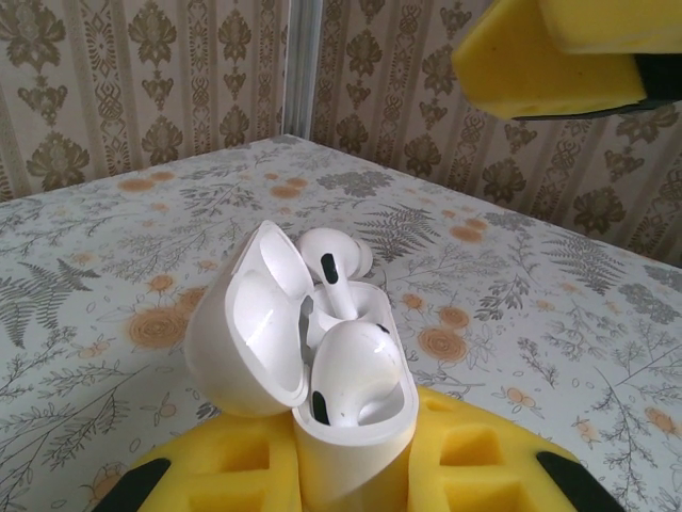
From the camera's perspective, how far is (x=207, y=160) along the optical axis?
0.61 m

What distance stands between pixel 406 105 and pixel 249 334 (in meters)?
0.69

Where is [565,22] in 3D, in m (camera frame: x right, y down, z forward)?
(0.041, -0.043, 0.076)

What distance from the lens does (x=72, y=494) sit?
0.20 m

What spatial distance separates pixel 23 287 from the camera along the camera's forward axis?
32.3 centimetres

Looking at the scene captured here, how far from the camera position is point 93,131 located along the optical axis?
19.51 inches

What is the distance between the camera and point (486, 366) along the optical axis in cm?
32.2

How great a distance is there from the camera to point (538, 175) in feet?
2.05

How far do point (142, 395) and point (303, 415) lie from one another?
234mm

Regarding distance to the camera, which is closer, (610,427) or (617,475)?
(617,475)

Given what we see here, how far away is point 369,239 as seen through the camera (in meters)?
0.47

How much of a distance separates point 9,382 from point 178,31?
473mm

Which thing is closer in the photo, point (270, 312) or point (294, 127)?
point (270, 312)

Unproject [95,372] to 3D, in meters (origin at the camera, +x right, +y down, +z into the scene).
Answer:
(-0.161, 0.075, 0.265)

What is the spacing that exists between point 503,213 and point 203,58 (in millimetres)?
485

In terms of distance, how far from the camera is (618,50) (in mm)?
77

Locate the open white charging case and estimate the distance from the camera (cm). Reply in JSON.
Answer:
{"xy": [357, 416], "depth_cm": 6.8}

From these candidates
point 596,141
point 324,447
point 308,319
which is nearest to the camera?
point 324,447
